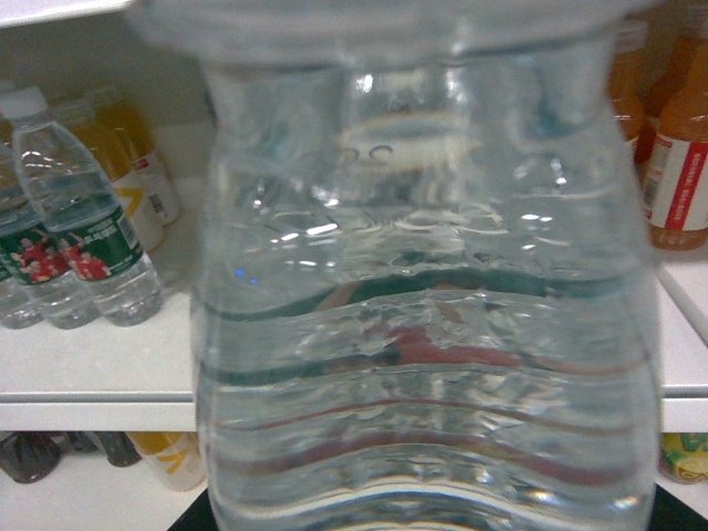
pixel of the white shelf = 90,366
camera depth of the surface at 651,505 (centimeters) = 6
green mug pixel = green mug not found
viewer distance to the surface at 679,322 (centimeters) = 35
